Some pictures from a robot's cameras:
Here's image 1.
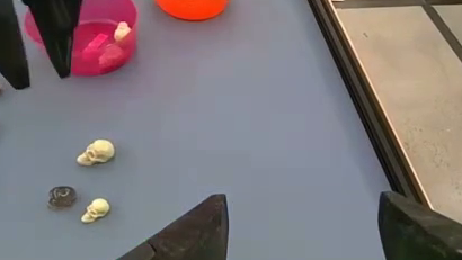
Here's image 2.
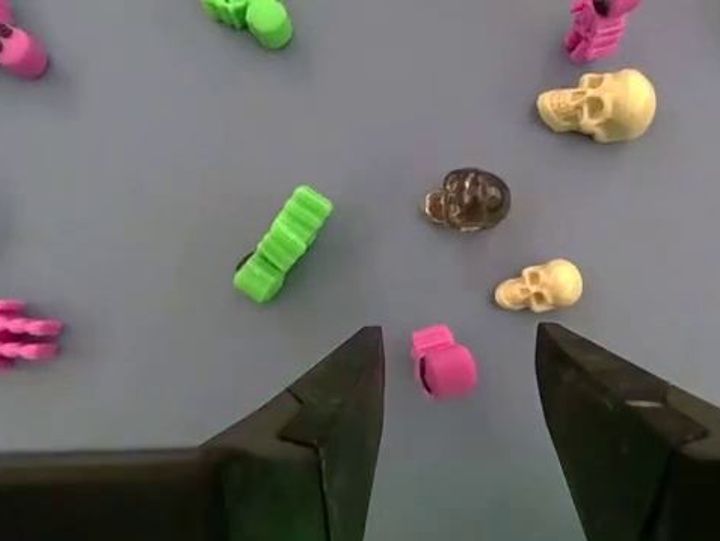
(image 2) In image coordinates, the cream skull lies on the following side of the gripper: right.
